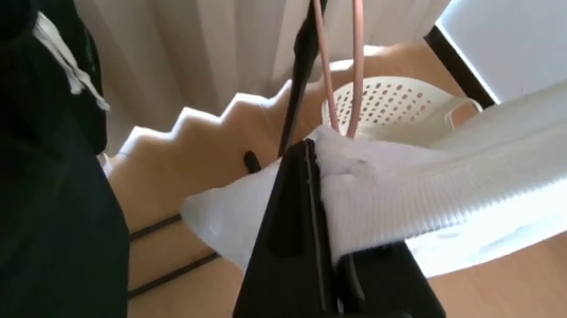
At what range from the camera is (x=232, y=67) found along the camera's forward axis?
1.17 metres

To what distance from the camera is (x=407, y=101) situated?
45.88 inches

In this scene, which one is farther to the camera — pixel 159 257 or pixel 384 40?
pixel 384 40

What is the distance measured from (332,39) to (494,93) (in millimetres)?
714

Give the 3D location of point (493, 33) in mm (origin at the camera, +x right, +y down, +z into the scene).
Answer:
(793, -476, 1294)

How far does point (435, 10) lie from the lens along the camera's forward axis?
4.587 feet

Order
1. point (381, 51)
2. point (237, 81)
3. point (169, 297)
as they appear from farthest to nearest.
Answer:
point (381, 51) → point (237, 81) → point (169, 297)

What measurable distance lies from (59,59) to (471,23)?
1462 mm

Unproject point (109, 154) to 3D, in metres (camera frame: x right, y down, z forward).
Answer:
(-0.571, -0.014, 1.150)

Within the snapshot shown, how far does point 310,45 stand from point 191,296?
0.91m

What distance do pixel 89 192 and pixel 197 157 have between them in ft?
2.64

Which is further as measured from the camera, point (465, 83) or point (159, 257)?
point (465, 83)

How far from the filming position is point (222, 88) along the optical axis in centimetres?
118.7

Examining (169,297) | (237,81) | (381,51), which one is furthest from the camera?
(381,51)

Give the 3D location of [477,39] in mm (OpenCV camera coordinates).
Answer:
(770, -474, 1362)

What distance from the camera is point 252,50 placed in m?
1.13

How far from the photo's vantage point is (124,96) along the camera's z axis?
1008 mm

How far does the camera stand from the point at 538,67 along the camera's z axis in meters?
1.20

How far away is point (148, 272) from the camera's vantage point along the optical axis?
1098mm

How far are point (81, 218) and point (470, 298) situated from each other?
1.21 m

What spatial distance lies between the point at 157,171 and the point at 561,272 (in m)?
1.50

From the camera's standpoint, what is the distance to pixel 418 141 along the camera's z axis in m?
1.20

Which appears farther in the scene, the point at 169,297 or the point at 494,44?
the point at 494,44
